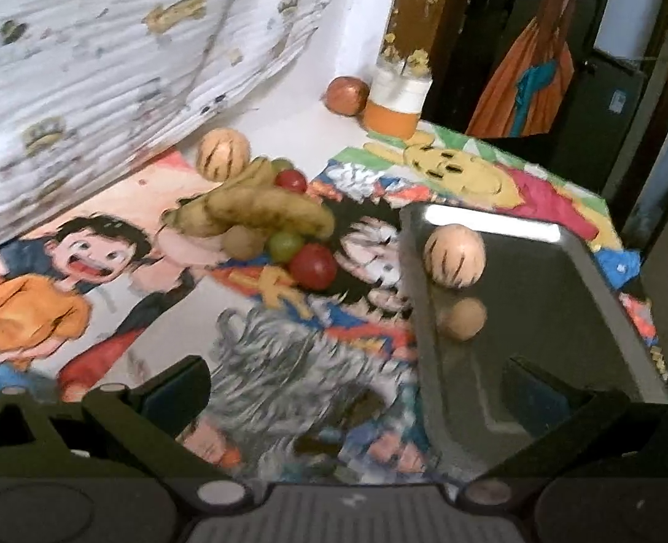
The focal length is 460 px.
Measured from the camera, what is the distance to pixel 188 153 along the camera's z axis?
44.1 cm

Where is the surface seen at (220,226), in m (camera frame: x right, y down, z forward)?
(-0.086, -0.033, 0.334)

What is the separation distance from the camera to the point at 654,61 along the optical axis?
176.4cm

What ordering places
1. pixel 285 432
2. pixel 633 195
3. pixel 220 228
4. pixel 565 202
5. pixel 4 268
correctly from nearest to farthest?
pixel 285 432 < pixel 4 268 < pixel 220 228 < pixel 565 202 < pixel 633 195

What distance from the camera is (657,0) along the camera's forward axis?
1616mm

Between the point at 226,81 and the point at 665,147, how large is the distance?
239.7 centimetres

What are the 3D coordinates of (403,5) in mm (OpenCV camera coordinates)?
(103, -408, 608)

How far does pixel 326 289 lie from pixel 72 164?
0.205 meters

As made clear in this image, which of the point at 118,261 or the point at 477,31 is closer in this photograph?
the point at 118,261

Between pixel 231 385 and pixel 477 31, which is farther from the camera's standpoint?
pixel 477 31

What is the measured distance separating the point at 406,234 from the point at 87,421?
0.345 metres

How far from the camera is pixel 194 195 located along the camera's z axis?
0.392m

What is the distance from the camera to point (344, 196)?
451 millimetres

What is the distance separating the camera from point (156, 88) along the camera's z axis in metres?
0.321

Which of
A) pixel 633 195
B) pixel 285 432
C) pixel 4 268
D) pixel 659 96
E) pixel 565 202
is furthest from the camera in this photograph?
pixel 633 195

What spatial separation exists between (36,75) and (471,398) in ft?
1.103

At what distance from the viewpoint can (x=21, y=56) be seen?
0.198 meters

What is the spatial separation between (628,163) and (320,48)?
2.203 m

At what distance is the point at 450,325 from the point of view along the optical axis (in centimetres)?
30.7

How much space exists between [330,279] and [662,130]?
2.401 metres

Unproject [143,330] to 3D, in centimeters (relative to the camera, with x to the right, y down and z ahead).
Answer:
(-11.4, 3.6, 25.4)

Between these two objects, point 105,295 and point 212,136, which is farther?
point 212,136

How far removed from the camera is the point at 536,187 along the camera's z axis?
0.604m
